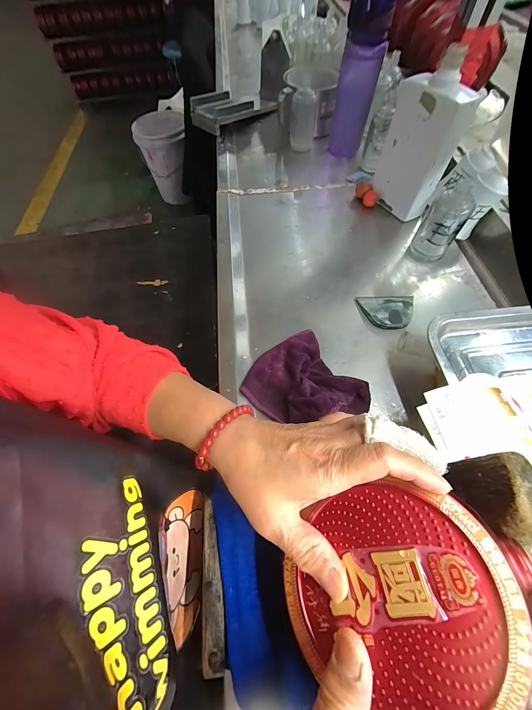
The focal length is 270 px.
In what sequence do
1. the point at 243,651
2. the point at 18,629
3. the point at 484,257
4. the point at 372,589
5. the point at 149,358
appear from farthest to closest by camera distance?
the point at 484,257 > the point at 149,358 > the point at 243,651 > the point at 372,589 > the point at 18,629

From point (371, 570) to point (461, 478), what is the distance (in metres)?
0.10

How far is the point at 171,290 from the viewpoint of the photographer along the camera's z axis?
2.451ft

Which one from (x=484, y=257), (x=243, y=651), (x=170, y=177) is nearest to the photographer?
(x=243, y=651)

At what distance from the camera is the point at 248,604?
0.21 m

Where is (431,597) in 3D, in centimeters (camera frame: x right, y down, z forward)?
(9.3, 13.5, 15.0)

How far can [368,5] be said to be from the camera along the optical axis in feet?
1.46

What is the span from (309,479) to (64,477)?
15.4 centimetres

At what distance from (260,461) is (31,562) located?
0.435 ft

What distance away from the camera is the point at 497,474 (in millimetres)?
179

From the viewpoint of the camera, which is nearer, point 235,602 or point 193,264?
point 235,602

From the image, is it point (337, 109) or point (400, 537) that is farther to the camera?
point (337, 109)

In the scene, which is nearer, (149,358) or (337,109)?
(149,358)

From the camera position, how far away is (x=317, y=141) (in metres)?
0.65

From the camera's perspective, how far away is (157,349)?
0.983ft

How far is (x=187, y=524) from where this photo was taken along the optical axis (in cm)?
27.2

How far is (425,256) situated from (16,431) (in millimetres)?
563

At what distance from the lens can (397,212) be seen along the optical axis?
507 mm

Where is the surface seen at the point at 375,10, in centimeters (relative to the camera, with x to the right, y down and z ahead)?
(18.6, -58.4, 45.4)

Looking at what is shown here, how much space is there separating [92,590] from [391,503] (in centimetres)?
19.2

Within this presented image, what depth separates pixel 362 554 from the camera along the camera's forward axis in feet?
0.56

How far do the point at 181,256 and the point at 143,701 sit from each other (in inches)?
33.18

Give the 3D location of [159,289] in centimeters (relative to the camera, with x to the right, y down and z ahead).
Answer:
(-30.0, -18.5, 75.6)
